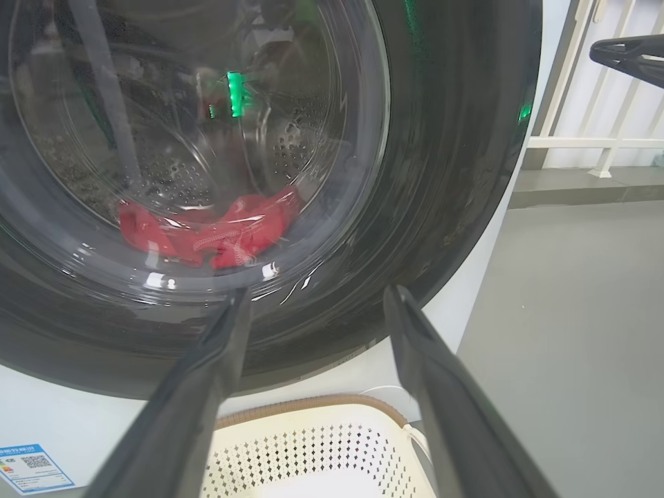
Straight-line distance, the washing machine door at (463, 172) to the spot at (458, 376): 23.2 cm.
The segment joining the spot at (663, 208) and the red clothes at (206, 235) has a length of 190.4 cm.
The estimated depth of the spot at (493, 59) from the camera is 23.1 cm.
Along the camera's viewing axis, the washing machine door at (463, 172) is 27.0 cm out.
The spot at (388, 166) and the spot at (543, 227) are 121.0 cm apart.
